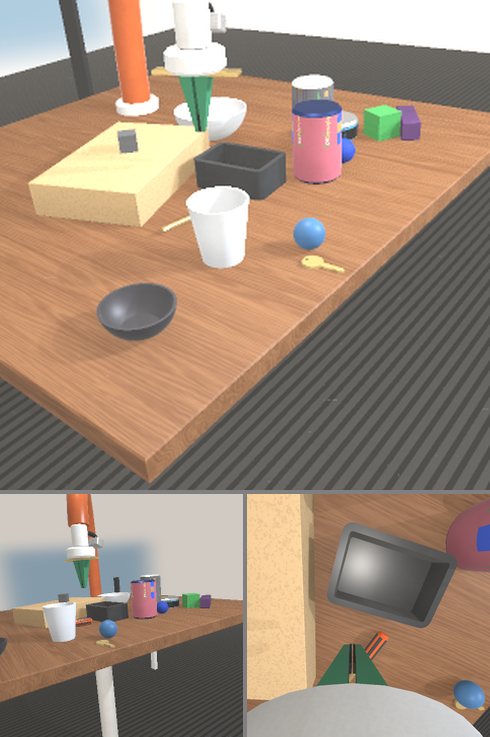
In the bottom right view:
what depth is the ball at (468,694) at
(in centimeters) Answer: About 24.7 centimeters.
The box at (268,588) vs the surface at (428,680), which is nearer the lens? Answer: The box at (268,588) is closer.
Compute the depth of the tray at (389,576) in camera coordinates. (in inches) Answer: It's 8.4 inches away.
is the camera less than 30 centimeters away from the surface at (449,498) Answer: Yes.
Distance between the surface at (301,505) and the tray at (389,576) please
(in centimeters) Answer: approx 12.2 centimeters
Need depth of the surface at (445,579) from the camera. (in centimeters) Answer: 17.8 centimeters from the camera.
